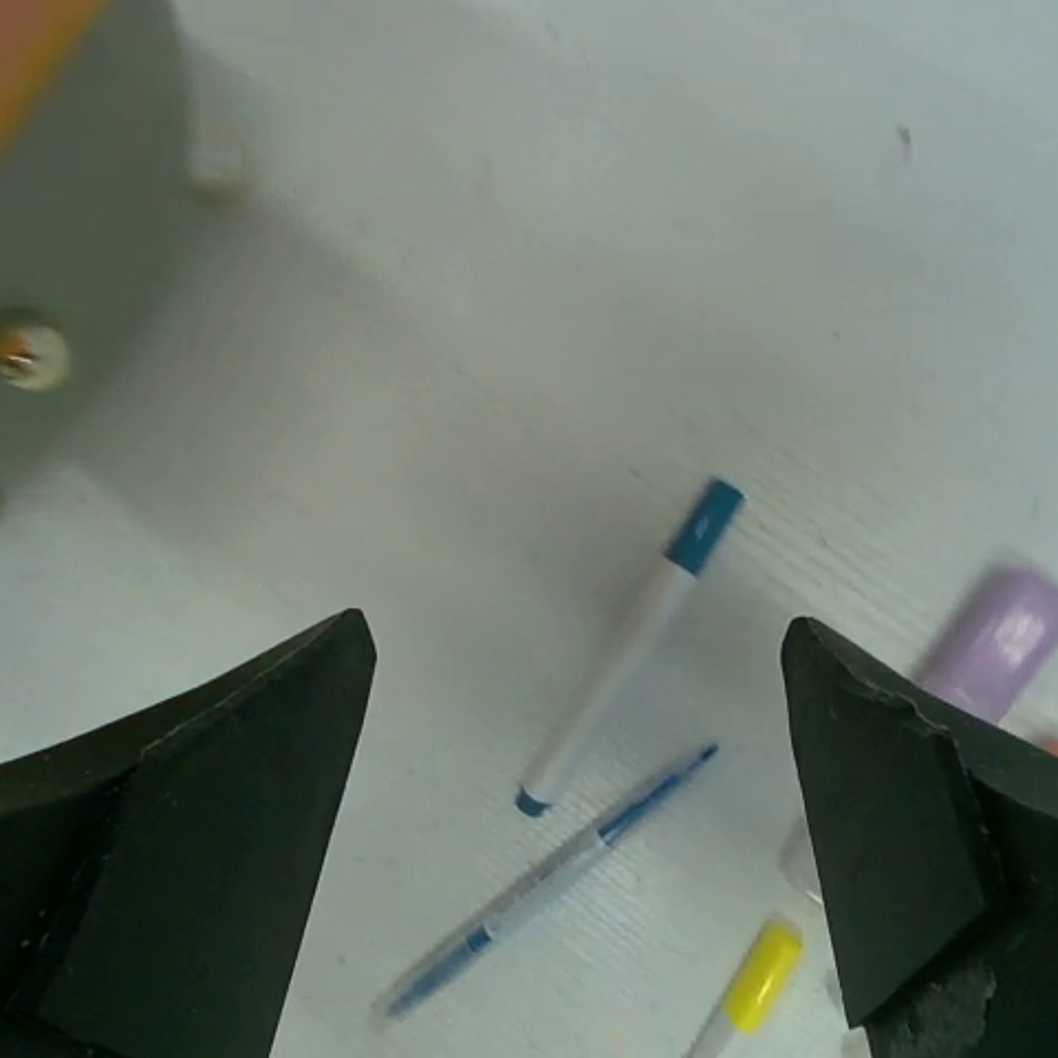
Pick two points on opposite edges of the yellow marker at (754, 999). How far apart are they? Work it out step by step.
Actual span ≈ 1.6 cm
Endpoints: (727, 983), (773, 1010)
Span in pixels = √((773 − 727)² + (1010 − 983)²) = 53 px
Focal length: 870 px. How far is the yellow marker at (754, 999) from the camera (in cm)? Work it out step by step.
Distance = focal length × actual span ÷ span in pixels = 870 × 1.6 ÷ 53 = 26.3 cm
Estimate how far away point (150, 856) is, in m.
0.080
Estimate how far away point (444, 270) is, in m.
0.293
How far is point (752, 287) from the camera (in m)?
0.279
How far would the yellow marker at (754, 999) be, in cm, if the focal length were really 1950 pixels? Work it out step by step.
Distance = focal length × actual span ÷ span in pixels = 1950 × 1.6 ÷ 53 = 58.9 cm
